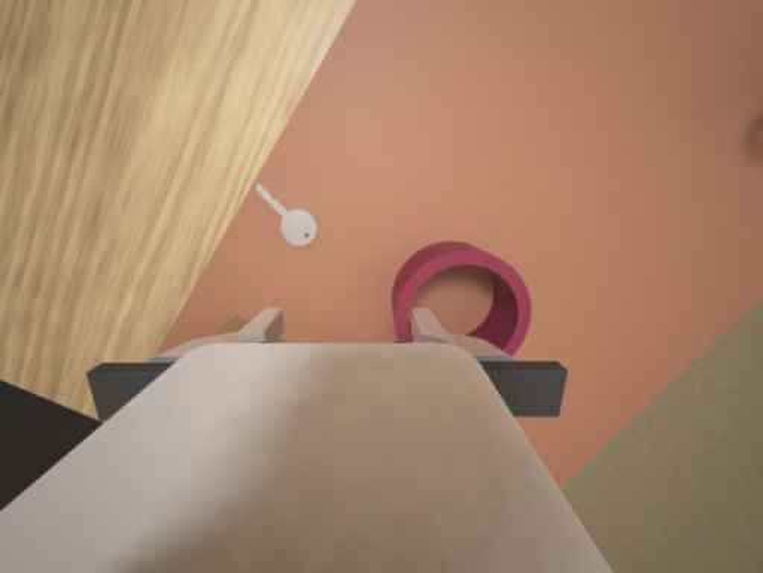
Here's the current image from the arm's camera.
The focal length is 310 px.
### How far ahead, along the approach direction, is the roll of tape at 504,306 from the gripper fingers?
approximately 3.9 inches

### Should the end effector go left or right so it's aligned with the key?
left

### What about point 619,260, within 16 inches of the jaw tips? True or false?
true

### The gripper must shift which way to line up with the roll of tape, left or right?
right

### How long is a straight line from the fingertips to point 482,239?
approximately 6.2 inches

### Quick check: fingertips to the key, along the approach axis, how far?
approximately 4.9 inches

